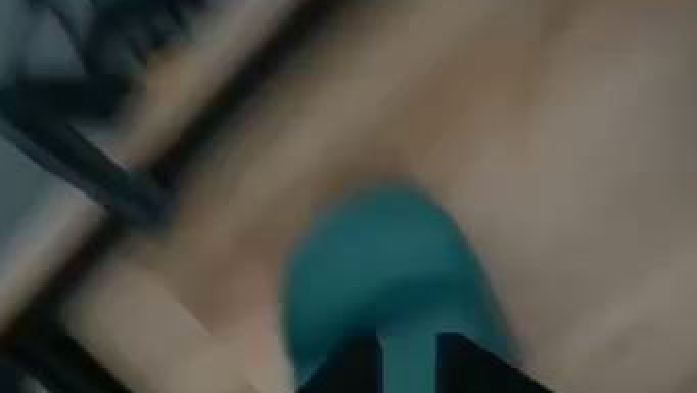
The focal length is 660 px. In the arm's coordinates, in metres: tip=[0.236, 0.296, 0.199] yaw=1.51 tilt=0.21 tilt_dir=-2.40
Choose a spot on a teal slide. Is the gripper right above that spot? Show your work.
Teal slide: at (387, 279)
Where the gripper would land: (438, 206)
Error right in the picture ≈ -0.021 m
Error up in the picture ≈ -0.030 m
Picture right, in the arm's axes = (cos(yaw), sin(yaw)) = (cos(1.51), sin(1.51)) = (0.061, 0.998)
Picture up, in the arm's axes = (-sin(yaw), cos(yaw)) = (-0.998, 0.061)
Move = error right × picture right + error up × picture up = -0.021 × (0.061, 0.998) + (-0.030) × (-0.998, 0.061) = (0.029, -0.023) m
Goal = tip + move = (0.236, 0.296) + (0.029, -0.023) = (0.265, 0.273) m
Distance to move = √(0.029² + (-0.023)²) = 0.037 m
Lined up (within 0.02 m)? 0.037 ≥ 0.02, so no
